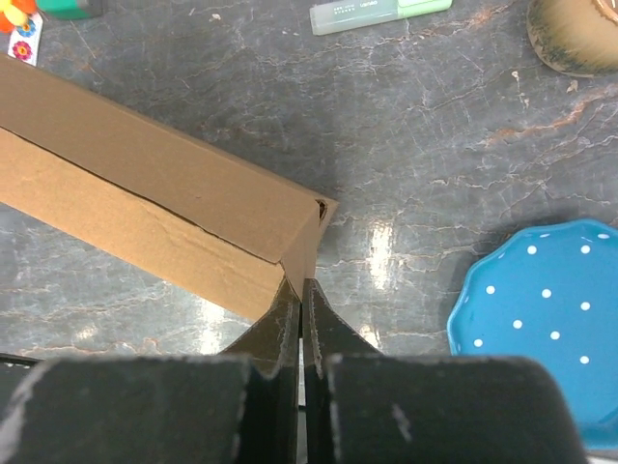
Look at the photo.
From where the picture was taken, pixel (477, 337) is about 33 cm away.
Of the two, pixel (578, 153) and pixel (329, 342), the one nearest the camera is pixel (329, 342).
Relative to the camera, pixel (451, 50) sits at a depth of 32 cm.
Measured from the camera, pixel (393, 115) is 33 cm away.
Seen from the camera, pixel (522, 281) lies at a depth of 32 cm.
